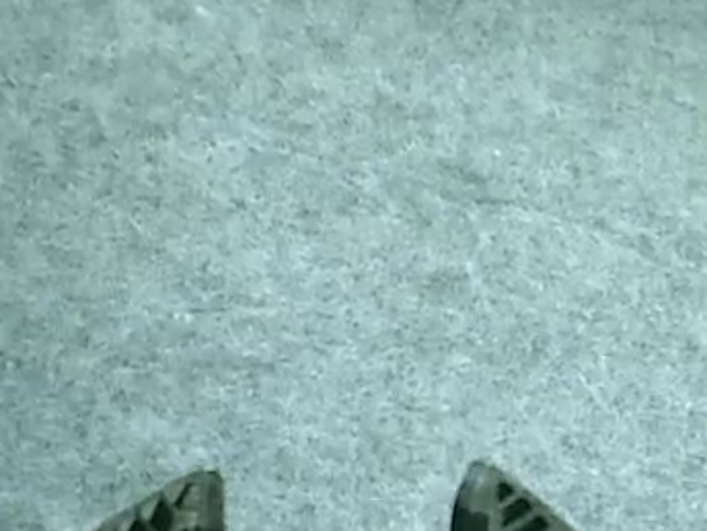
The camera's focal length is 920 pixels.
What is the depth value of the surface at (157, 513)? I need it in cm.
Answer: 11.9
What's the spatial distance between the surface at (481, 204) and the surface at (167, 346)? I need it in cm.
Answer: 9.3
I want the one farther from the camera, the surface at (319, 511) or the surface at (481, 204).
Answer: surface at (481, 204)
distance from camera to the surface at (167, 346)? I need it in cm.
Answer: 21.0
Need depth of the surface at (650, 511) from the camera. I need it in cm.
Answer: 22.9
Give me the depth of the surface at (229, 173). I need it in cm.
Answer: 23.2
